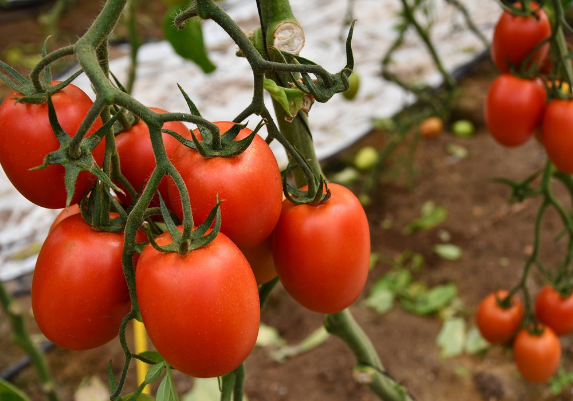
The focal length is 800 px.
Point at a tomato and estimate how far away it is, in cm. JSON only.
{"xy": [199, 305], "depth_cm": 35.8}
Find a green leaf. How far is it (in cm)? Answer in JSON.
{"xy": [187, 39], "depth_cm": 57.3}
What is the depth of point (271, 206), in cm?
38.4
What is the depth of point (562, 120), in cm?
55.2
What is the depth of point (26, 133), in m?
0.369
